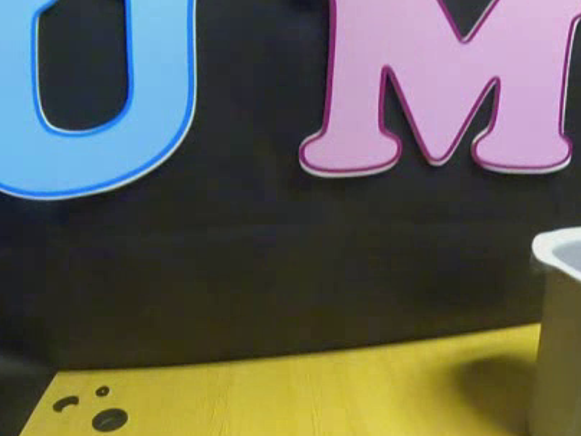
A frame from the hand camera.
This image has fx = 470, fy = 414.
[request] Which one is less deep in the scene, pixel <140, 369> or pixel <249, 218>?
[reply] Pixel <249, 218>.
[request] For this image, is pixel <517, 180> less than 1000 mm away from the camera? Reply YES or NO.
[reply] YES.
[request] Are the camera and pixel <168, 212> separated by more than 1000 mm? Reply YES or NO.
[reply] NO.
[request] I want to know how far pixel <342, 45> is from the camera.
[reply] 474 mm.
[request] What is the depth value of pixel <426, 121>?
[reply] 515 mm.
